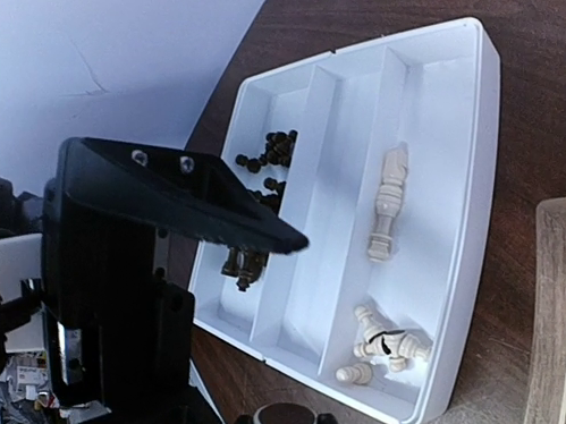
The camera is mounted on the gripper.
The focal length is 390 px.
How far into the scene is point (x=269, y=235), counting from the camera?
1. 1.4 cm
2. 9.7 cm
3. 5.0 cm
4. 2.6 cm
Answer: 2
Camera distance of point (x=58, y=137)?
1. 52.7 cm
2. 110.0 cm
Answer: 1
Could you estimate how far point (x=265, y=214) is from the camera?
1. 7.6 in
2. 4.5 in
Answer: 2
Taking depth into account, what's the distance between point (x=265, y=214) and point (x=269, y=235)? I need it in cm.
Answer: 1.8 cm
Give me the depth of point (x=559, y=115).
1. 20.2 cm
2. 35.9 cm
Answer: 1
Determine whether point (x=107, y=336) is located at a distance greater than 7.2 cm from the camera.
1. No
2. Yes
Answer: 2
